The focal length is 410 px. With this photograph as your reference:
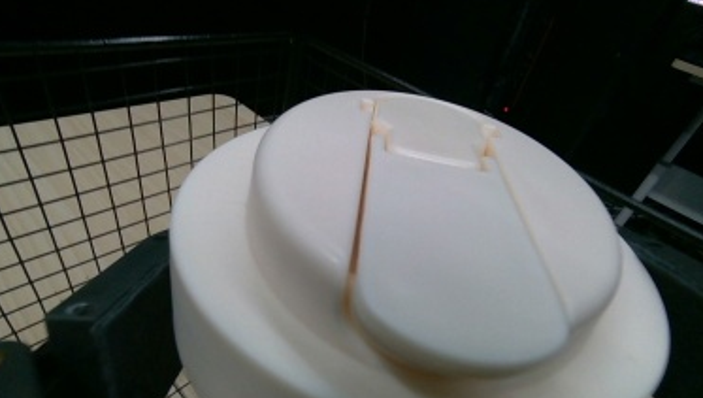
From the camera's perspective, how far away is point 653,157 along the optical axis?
146.7 centimetres

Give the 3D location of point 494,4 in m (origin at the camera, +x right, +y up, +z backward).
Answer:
(0.436, 0.591, -1.251)

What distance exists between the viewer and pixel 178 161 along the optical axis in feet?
1.252

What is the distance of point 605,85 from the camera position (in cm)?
123.2

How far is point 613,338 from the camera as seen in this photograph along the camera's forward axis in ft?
0.201

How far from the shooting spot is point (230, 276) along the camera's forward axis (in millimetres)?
61

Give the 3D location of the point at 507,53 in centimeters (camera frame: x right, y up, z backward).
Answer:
(54.9, 50.8, -143.7)

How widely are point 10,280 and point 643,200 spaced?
186.3 cm

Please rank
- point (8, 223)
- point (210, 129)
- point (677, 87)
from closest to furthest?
1. point (8, 223)
2. point (210, 129)
3. point (677, 87)

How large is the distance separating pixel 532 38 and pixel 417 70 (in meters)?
0.403

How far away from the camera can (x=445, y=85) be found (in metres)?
1.437

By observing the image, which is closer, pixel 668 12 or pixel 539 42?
pixel 668 12

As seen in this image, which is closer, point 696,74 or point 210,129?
point 210,129

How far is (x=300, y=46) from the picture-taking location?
207mm

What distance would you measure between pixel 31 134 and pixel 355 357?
0.434 meters

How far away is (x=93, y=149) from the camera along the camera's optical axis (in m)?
0.368

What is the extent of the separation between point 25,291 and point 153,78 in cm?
95.9
